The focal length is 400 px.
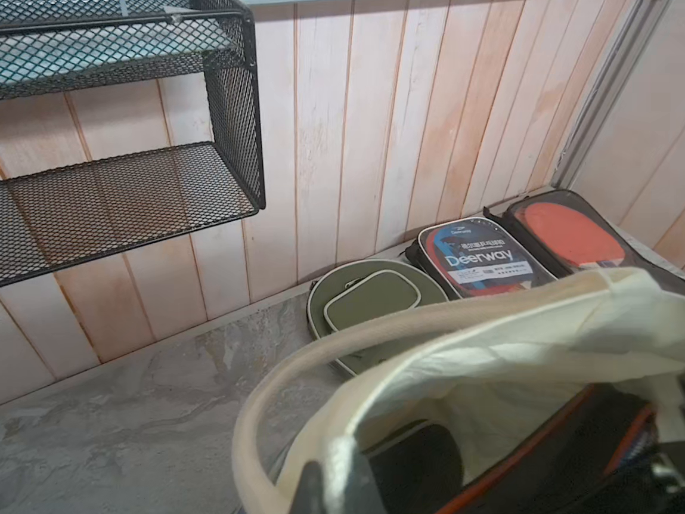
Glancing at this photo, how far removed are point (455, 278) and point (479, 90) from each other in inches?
10.01

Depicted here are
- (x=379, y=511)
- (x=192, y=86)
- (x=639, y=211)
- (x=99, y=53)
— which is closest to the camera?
(x=379, y=511)

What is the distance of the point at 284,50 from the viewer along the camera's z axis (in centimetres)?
39.5

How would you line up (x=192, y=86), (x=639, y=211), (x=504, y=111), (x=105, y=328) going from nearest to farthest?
1. (x=192, y=86)
2. (x=105, y=328)
3. (x=504, y=111)
4. (x=639, y=211)

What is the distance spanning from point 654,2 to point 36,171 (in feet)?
2.753

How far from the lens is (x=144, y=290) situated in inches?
18.39

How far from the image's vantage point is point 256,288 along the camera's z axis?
0.567m

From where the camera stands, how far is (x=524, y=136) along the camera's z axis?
692 millimetres

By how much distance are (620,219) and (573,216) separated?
0.131 meters

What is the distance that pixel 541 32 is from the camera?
0.566 metres

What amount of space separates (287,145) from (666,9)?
62.5cm

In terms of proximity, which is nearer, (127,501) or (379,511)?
(379,511)

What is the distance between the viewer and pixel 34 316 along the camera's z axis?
16.32 inches

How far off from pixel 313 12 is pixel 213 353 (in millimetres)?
377

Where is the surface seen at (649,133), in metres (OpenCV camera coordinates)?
(0.524, -0.197, 0.687)

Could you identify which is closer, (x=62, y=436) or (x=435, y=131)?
(x=62, y=436)

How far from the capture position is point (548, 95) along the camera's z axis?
66.0 centimetres

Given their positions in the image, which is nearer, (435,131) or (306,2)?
(306,2)

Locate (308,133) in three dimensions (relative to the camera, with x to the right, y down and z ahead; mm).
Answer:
(-40, -135, 465)

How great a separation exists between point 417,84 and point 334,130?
125 millimetres

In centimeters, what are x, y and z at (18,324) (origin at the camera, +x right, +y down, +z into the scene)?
(-33.6, 6.5, 41.0)

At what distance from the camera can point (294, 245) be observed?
21.93 inches

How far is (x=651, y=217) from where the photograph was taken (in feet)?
2.391
